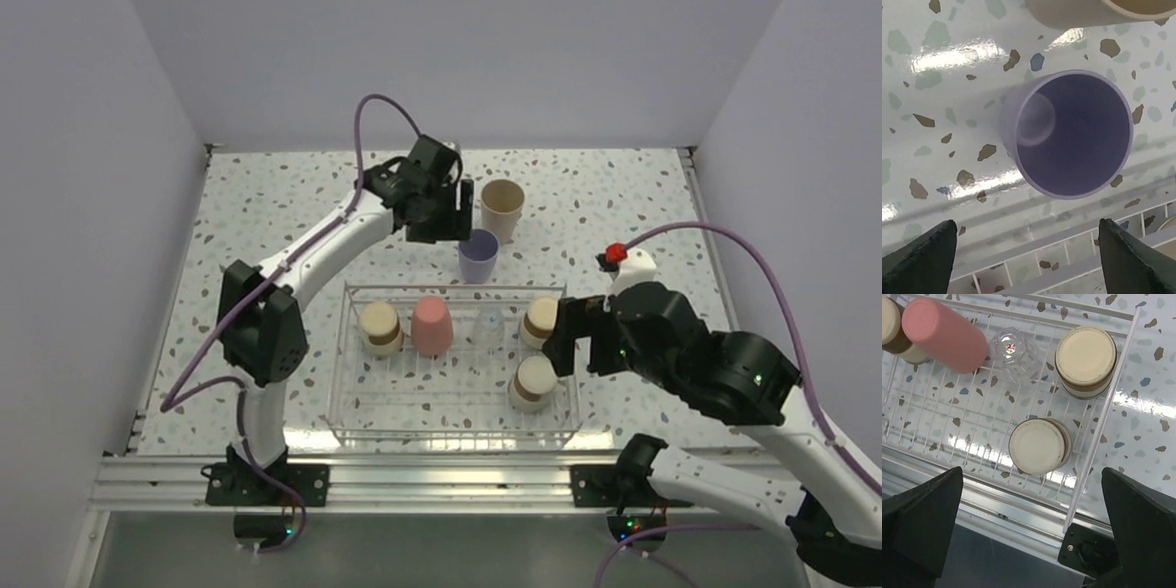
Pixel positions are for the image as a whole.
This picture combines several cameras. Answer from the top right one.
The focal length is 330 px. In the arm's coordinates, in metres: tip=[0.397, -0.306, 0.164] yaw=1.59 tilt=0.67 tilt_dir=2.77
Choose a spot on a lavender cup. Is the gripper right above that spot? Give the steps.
Lavender cup: at (1068, 133)
Going straight down, the gripper lands at: (985, 161)
Gap right in the image ~ 0.066 m
Gap up in the image ~ 0.026 m
Image right, in the arm's axes = (cos(yaw), sin(yaw)) = (cos(1.59), sin(1.59)) = (-0.019, 1.000)
Image up, in the arm's axes = (-sin(yaw), cos(yaw)) = (-1.000, -0.019)
Move = gap right * image right + gap up * image up = 0.066 * (-0.019, 1.000) + 0.026 * (-1.000, -0.019) = (-0.027, 0.066) m
Goal = tip + move = (0.397, -0.306) + (-0.027, 0.066) = (0.370, -0.240) m
Distance to move = sqrt((-0.027)**2 + 0.066**2) = 0.071 m
Lined up (within 0.02 m)? 0.071 >= 0.02, so no
